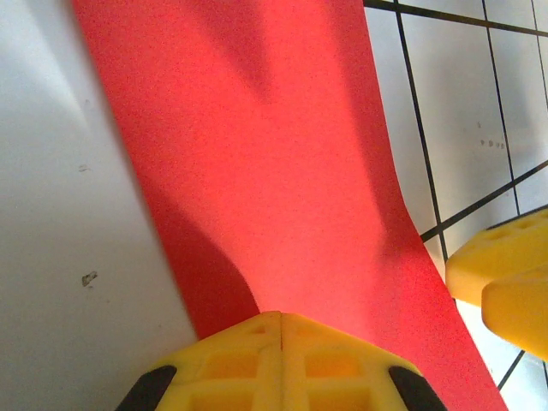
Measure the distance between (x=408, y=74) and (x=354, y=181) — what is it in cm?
6.3

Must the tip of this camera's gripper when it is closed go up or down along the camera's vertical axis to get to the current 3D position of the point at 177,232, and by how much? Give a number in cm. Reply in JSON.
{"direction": "up", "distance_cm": 2.8}

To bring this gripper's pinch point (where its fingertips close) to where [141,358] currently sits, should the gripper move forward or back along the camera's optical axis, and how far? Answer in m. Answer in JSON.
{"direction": "back", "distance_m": 0.018}

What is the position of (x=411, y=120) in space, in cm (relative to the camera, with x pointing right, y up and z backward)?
(6.1, 3.8, -14.7)

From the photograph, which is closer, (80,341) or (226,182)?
(80,341)

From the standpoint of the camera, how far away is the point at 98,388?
70 mm

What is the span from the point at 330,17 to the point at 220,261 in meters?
0.094

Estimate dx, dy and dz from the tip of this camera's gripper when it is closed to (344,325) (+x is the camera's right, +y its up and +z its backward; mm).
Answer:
(23, -6, -21)

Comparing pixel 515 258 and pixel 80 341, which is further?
pixel 515 258

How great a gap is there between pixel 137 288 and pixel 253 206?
1.44 inches

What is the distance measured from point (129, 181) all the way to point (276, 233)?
4.3 cm

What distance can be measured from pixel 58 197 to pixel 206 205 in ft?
0.107

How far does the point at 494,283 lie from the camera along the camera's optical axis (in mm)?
103

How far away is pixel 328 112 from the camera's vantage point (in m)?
0.116

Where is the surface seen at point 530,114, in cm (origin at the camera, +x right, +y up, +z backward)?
(18.7, 6.7, -24.3)

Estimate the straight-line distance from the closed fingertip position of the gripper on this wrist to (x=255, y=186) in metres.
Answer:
0.041

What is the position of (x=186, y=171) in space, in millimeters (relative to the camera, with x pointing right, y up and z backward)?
(-21, 9, -84)

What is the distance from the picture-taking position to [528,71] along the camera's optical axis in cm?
24.6

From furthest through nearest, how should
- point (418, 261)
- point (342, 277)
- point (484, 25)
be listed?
point (484, 25)
point (418, 261)
point (342, 277)

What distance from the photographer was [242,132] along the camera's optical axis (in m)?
0.095

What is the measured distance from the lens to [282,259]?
10.1 cm

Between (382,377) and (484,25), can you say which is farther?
(484,25)

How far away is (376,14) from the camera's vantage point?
13.7cm

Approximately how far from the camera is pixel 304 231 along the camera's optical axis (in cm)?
10.7

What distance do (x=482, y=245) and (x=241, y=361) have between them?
0.374ft

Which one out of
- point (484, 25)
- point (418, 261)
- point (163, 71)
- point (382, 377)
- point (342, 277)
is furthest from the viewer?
point (484, 25)

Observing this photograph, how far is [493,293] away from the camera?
102mm
